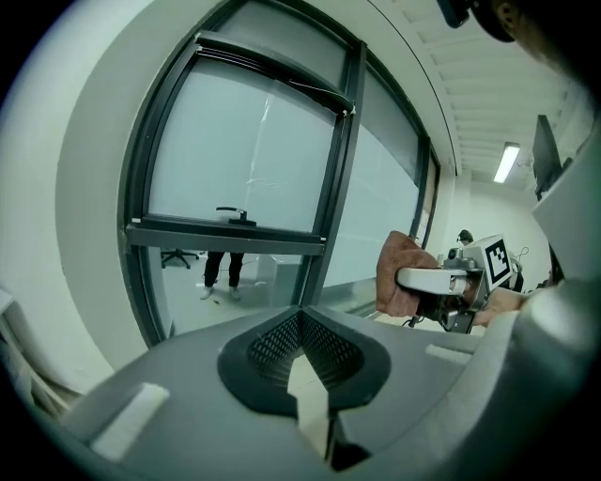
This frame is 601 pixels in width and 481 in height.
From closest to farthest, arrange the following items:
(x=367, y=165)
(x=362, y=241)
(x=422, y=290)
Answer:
(x=422, y=290) < (x=367, y=165) < (x=362, y=241)

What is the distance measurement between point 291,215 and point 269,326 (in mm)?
677

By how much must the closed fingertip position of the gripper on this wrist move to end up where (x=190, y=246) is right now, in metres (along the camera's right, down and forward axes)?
(-0.432, -0.026, 0.352)

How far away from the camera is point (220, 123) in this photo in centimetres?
44.2

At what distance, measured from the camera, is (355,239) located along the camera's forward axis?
1.035 m

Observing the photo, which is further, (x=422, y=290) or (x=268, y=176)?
(x=268, y=176)

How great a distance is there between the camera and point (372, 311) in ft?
5.393

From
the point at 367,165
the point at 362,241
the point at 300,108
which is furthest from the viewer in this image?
the point at 362,241

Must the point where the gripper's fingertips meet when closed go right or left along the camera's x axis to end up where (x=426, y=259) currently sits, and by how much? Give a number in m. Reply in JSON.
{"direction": "right", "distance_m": 0.177}

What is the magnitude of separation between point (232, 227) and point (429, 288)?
1.964 feet

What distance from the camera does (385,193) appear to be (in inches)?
43.96

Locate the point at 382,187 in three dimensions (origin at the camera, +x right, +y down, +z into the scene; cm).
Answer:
(69.8, -44.5, 107.4)

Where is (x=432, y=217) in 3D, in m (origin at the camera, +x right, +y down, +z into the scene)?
(2.468, -0.413, 2.084)

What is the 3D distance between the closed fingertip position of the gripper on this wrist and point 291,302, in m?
1.018

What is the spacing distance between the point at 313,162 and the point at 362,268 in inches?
38.76

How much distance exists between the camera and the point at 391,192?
1.167 meters

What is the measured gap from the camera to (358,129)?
679 mm

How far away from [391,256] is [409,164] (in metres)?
1.810

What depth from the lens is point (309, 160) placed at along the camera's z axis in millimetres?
689

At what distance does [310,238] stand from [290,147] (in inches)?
18.56

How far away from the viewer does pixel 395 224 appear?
53.97 inches

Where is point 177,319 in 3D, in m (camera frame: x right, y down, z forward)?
(-1.632, 1.071, 1.377)

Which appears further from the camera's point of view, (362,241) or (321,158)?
(362,241)

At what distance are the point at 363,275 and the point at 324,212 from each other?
851 millimetres

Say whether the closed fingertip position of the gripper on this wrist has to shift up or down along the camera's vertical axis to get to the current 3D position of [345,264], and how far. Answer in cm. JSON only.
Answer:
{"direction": "down", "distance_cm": 13.9}

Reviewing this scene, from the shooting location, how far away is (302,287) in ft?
3.073

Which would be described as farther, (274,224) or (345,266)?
(345,266)
